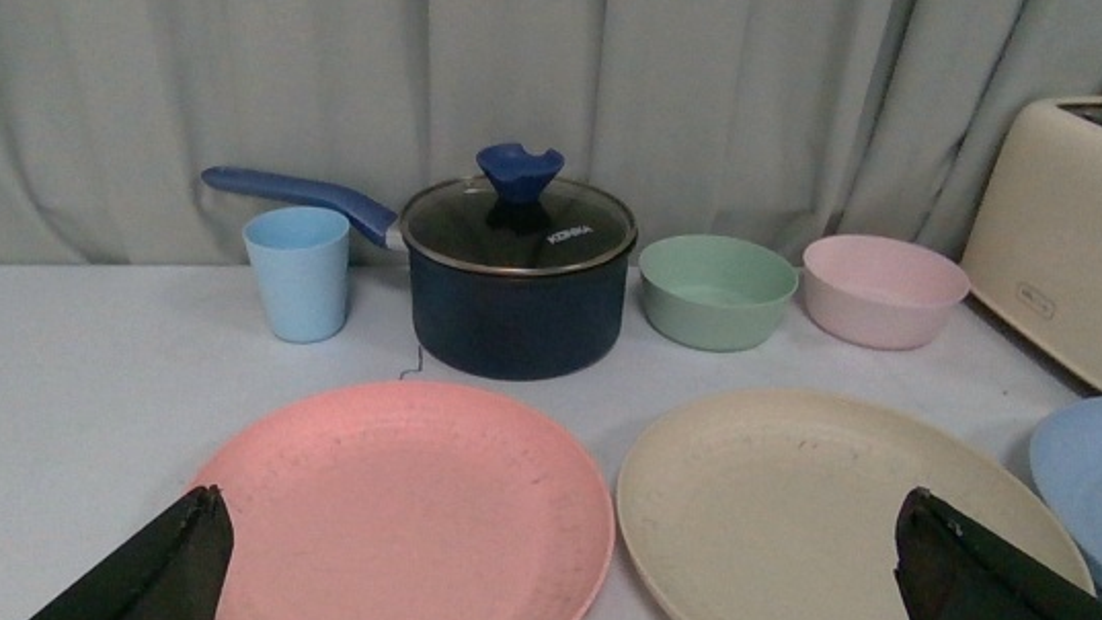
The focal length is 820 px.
I'd like to know which is nearer the camera: the pink plate at 423,524 or the pink bowl at 856,269. the pink plate
Does a 30 centimetres opening suffice to grasp the green bowl at 702,274 across its width? (Y/N) Y
Need depth of the beige plate at 762,499 from the camera. Don't use digits. forty-six centimetres
